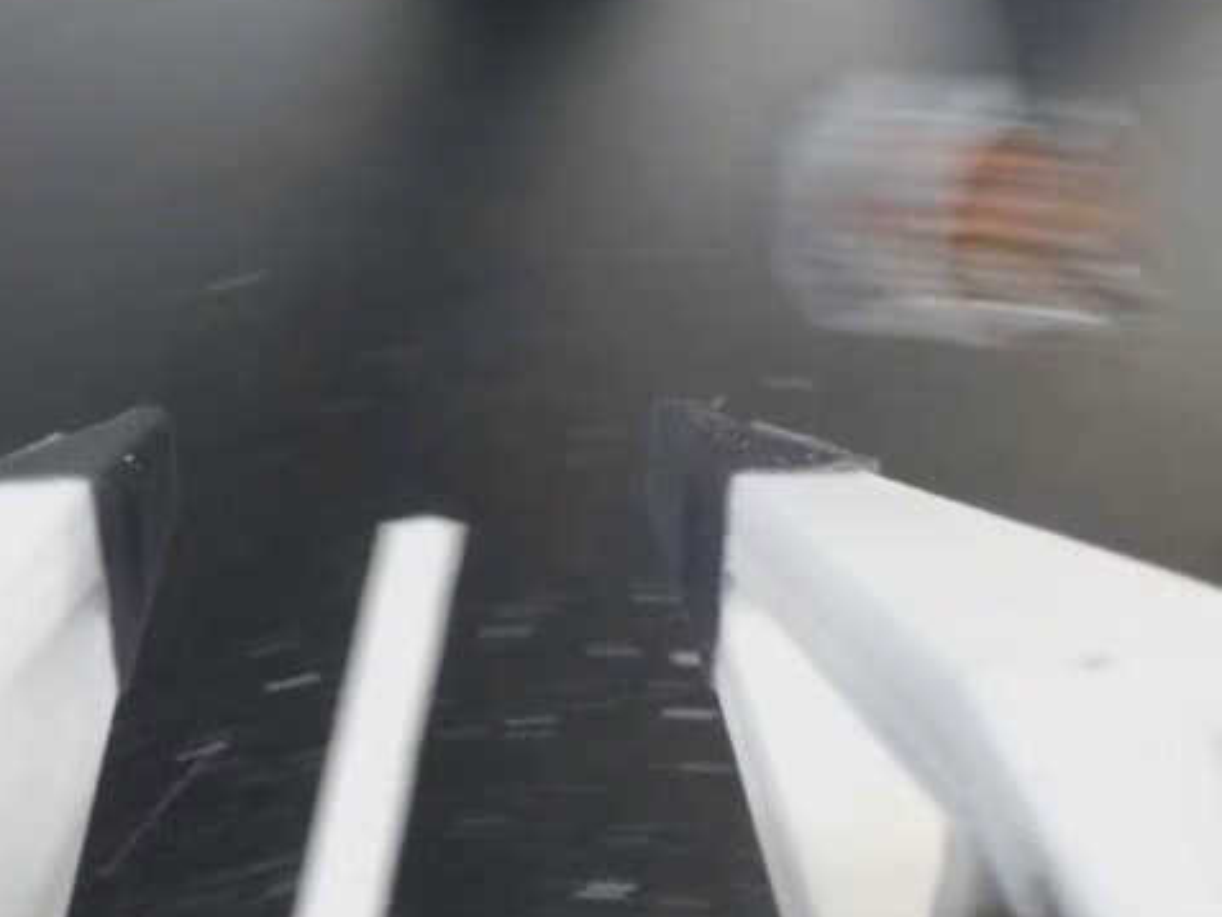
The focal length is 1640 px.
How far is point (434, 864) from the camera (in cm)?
28.2
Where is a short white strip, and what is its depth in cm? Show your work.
Position in the image: (365, 792)
Opposite edges: (334, 725), (417, 742)
Apparent size = √((417 − 334)² + (742 − 725)²) = 85 px
Real size ≈ 1.5 cm
Depth = focal length × real size / apparent size = 1640 × 1.5 / 85 = 28.9 cm
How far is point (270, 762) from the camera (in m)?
0.29
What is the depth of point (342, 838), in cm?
28.1
